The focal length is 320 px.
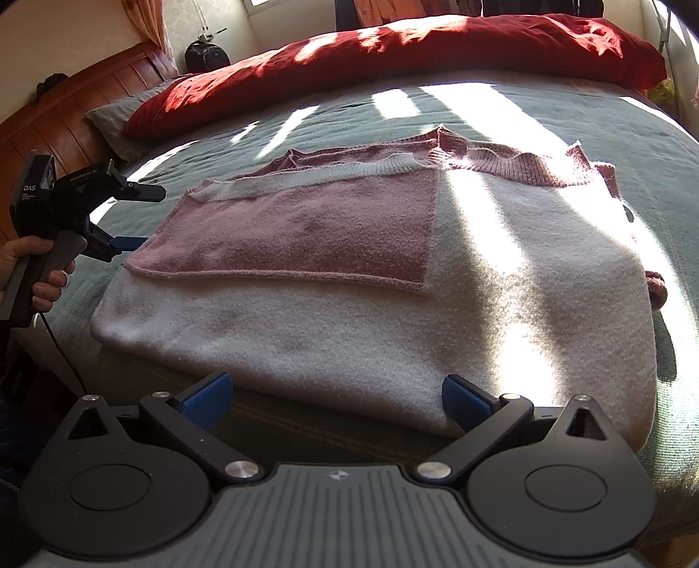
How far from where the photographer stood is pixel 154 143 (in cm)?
103.4

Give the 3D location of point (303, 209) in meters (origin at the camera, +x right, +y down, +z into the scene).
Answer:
(-0.029, -0.074, 0.257)

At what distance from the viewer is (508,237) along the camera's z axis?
0.179 meters

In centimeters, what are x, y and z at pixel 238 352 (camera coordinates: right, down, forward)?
(-6.1, 3.2, 19.2)

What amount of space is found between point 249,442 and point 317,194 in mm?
205

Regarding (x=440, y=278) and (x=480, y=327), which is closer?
(x=480, y=327)

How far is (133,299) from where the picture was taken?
0.881 feet

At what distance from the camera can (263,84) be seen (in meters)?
0.736

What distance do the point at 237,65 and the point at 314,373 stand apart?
48.48 inches

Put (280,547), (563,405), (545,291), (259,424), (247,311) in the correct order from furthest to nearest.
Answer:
(247,311)
(259,424)
(545,291)
(563,405)
(280,547)

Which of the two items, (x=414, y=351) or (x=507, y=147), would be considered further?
(x=507, y=147)

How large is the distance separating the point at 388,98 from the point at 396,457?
1.939 feet

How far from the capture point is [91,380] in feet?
0.832

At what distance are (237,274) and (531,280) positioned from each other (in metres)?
0.197

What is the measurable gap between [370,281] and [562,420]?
140 mm

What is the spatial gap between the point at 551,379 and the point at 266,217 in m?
0.243

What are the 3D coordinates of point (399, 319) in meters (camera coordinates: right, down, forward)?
(0.034, 0.010, 0.178)

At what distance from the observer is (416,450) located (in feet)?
0.468

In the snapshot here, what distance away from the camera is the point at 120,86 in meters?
1.058

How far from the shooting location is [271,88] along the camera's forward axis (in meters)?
0.737

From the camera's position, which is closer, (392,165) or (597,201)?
(597,201)

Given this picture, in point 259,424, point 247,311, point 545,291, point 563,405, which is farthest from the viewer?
point 247,311

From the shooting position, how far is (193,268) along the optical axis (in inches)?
10.33
